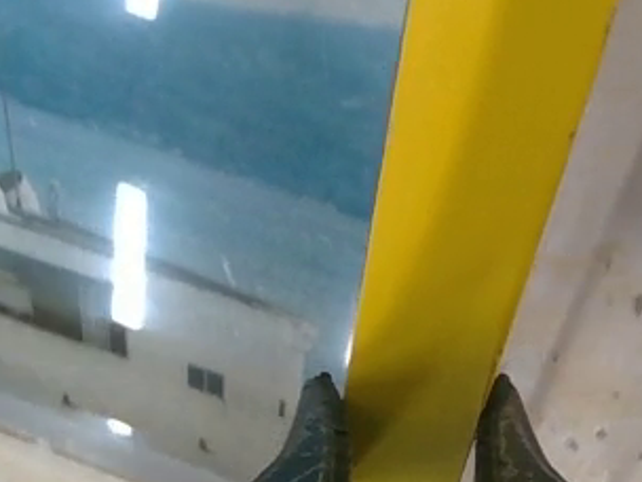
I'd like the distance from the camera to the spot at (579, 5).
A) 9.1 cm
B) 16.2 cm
A
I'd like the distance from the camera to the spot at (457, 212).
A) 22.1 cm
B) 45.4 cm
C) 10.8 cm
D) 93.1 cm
C
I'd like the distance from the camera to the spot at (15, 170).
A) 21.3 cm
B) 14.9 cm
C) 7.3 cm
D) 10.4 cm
A
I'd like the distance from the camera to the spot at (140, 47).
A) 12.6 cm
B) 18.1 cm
B
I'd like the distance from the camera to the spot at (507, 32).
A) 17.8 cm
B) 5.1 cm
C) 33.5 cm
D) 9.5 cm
D
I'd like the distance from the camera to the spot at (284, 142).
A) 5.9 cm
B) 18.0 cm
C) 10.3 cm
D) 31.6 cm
B
